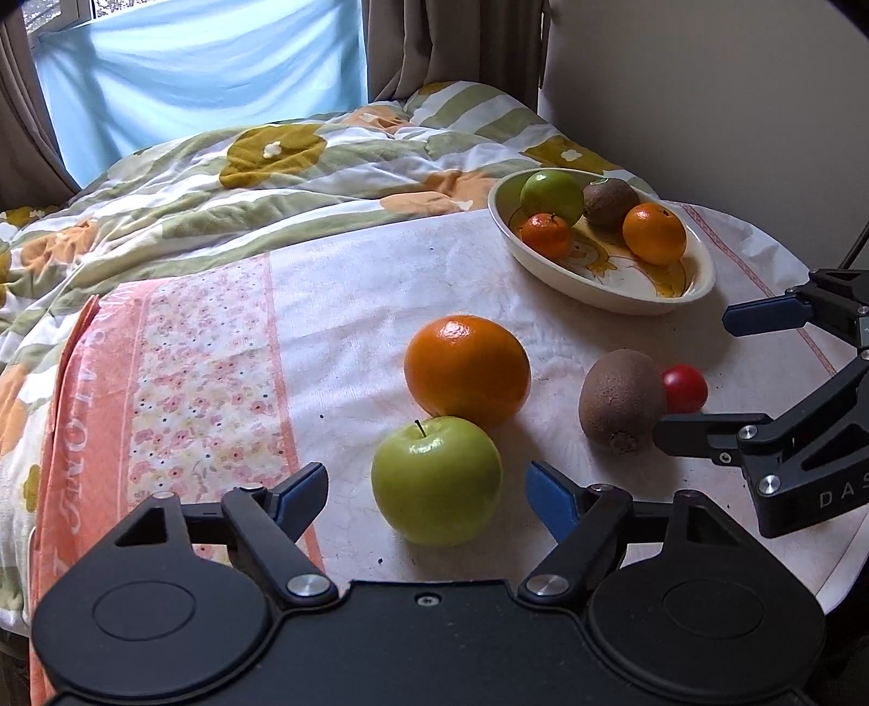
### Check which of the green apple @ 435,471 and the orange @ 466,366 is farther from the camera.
the orange

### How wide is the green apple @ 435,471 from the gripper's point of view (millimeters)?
51mm

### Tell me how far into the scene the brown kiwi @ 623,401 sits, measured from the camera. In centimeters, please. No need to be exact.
18cm

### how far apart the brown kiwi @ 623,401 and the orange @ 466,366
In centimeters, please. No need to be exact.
8cm

